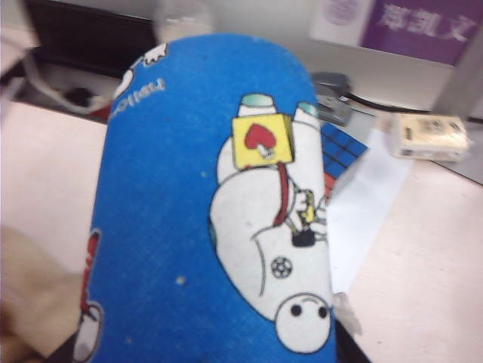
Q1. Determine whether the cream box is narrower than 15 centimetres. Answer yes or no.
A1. yes

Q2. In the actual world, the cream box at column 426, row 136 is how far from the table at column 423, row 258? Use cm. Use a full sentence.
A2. The segment joining the cream box and the table has a length of 15.2 centimetres.

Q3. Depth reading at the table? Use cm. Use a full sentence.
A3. Relative to the camera, the table sits at a depth of 36.7 centimetres.

